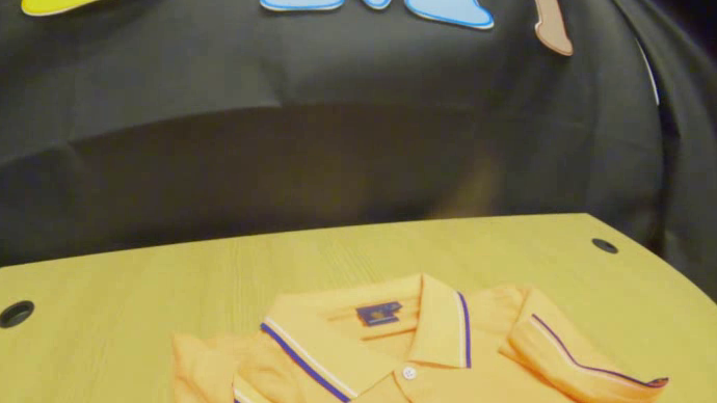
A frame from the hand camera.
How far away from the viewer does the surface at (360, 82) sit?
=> 45.5 cm
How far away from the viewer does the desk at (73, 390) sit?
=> 14.0 cm
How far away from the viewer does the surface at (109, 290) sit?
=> 29.0 cm
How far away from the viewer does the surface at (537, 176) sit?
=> 59.4 cm
